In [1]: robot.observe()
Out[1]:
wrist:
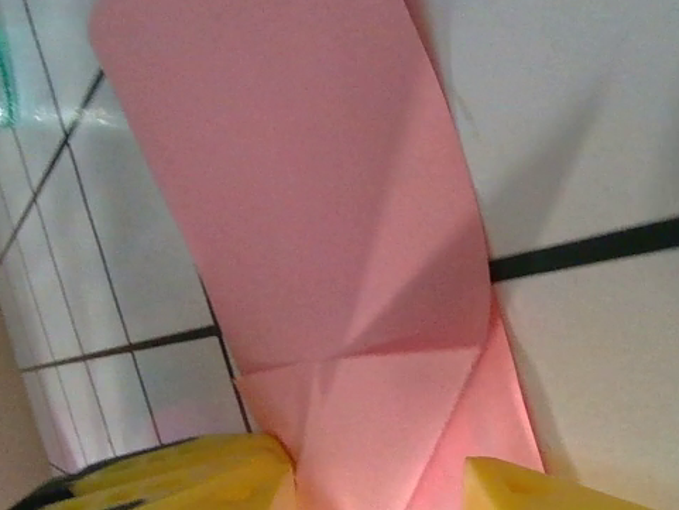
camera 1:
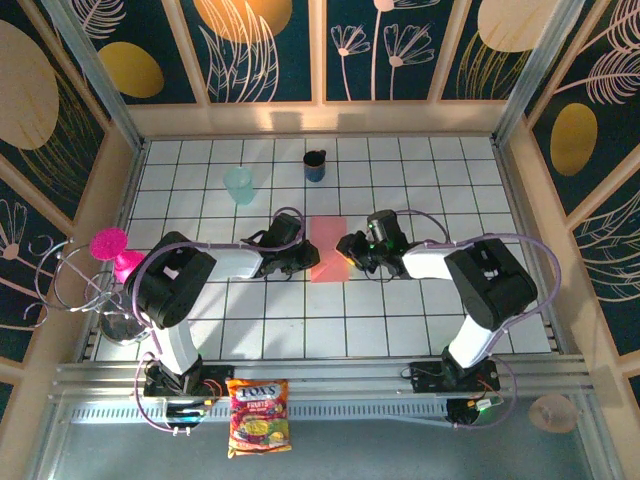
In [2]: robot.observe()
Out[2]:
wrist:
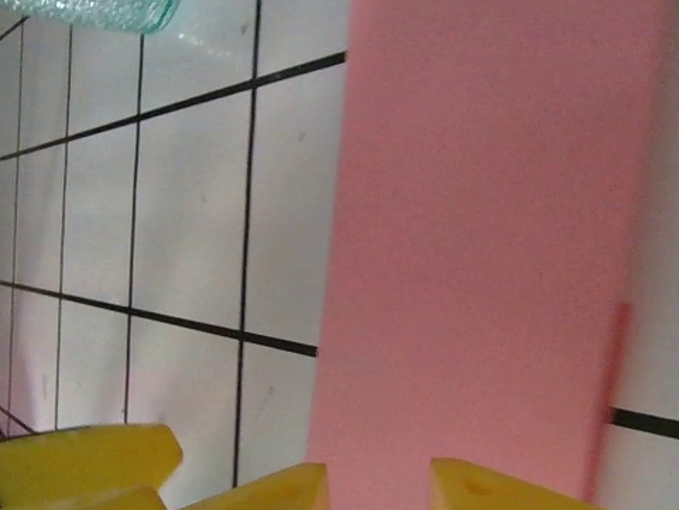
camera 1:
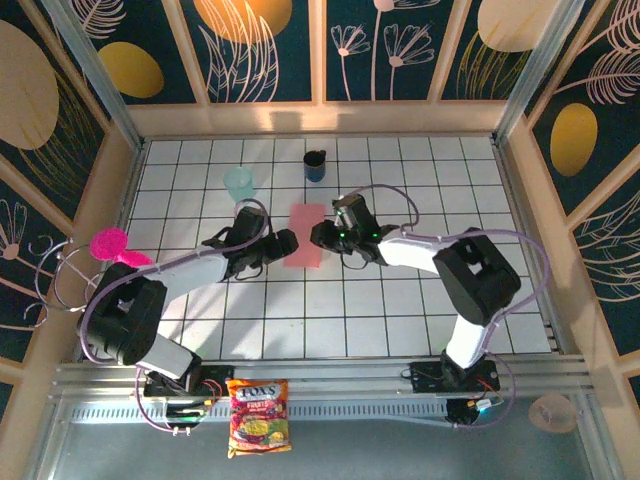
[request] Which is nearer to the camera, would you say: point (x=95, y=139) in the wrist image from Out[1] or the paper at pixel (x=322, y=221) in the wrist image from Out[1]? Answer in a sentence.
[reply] It looks like the paper at pixel (x=322, y=221) in the wrist image from Out[1] is nearer.
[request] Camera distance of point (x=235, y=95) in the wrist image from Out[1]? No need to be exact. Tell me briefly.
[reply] Depth: 139 millimetres.
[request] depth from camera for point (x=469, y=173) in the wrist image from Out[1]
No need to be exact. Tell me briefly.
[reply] That's 90 millimetres.
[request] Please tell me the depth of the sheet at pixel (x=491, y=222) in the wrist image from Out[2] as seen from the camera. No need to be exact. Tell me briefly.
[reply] Somewhere near 147 millimetres.
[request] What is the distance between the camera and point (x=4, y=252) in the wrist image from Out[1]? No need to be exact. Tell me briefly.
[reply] That's 481 millimetres.
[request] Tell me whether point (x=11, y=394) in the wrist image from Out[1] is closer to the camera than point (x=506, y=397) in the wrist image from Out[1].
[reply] no
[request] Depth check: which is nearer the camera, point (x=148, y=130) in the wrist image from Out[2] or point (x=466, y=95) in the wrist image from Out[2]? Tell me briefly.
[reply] I'd say point (x=466, y=95) in the wrist image from Out[2].
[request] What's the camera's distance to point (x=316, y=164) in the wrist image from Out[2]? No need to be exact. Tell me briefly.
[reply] About 197 millimetres.
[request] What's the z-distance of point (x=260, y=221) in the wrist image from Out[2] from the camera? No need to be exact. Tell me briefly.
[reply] That's 219 millimetres.
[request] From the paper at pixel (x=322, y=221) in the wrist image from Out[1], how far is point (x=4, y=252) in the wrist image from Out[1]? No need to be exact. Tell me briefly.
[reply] Roughly 454 millimetres.
